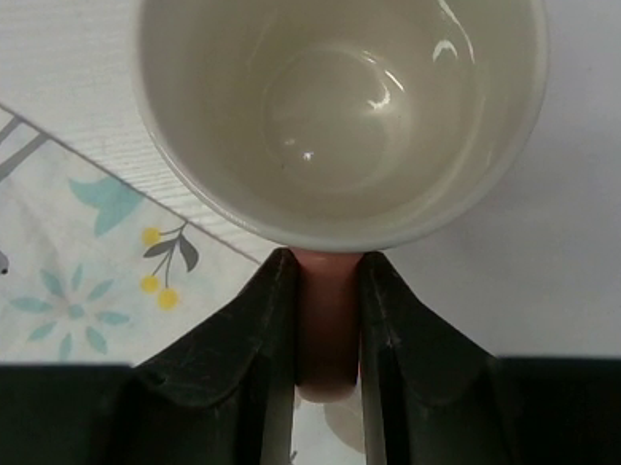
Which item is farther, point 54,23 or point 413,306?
point 54,23

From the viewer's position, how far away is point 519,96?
0.398 feet

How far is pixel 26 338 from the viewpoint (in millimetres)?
246

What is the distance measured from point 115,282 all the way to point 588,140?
7.50 inches

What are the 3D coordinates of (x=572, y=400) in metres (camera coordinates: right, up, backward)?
(0.014, -0.009, -0.033)

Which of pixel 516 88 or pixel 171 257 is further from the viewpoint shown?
pixel 171 257

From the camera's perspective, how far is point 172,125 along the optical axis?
0.416ft

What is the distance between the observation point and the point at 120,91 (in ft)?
0.791

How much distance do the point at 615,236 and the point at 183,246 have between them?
16.6 cm

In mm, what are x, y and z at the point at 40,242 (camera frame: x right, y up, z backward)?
(-104, -4, -244)

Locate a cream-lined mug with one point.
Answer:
(341,34)

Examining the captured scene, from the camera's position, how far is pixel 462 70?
143 mm

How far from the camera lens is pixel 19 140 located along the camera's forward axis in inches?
9.55

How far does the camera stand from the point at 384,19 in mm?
155

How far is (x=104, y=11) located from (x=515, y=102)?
0.589 ft

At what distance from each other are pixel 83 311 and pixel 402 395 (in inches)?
8.04

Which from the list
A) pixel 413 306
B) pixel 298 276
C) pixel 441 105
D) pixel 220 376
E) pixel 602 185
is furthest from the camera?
pixel 602 185

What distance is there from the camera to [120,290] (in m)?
0.244
